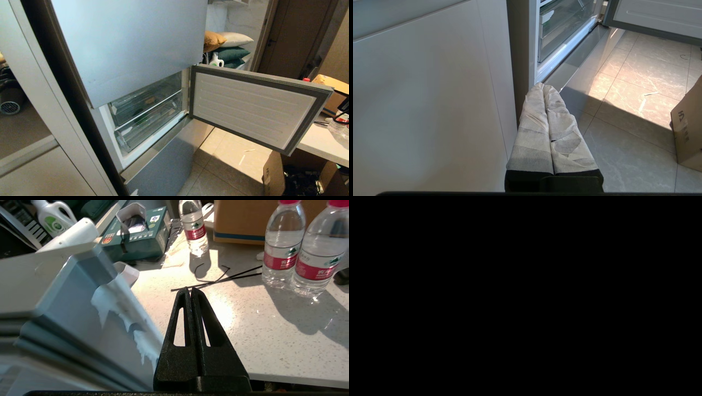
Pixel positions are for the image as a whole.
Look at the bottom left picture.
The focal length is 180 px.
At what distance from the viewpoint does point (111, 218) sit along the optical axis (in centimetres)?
114.3

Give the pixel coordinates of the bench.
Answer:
(276, 345)

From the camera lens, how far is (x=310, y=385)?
1.013 feet

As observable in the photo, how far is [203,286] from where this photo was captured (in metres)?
0.494

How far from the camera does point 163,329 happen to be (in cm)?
43.8

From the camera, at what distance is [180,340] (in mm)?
393
